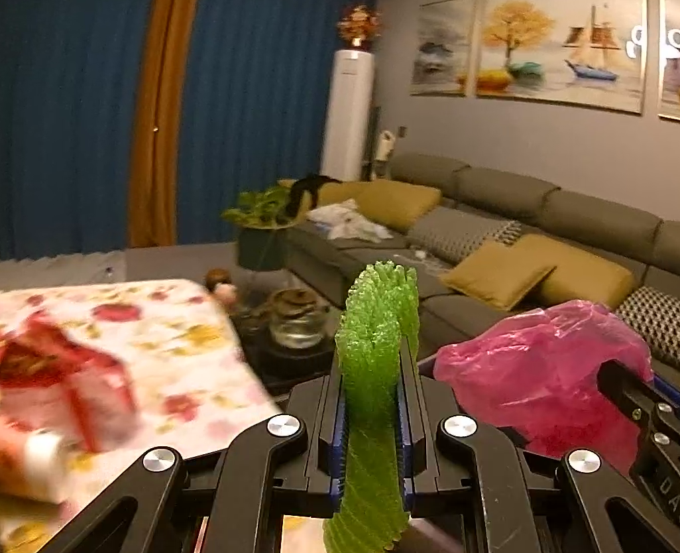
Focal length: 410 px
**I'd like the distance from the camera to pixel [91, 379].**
29 cm.

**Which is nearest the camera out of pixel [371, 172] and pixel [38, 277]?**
Pixel [38, 277], I think.

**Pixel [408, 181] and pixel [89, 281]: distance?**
Somewhere around 228 cm.

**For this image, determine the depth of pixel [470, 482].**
7 cm.

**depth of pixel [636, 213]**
155 cm from the camera.

